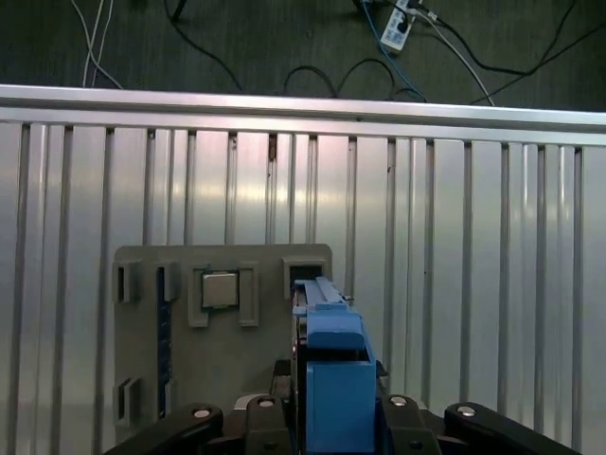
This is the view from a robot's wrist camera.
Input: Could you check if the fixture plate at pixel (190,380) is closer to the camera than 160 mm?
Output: no
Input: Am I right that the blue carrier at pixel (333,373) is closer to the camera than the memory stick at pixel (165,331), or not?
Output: yes
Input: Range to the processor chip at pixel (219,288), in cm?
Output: 35.0
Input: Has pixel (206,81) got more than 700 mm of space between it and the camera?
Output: yes
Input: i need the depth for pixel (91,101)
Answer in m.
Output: 0.365
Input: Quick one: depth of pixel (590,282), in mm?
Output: 387
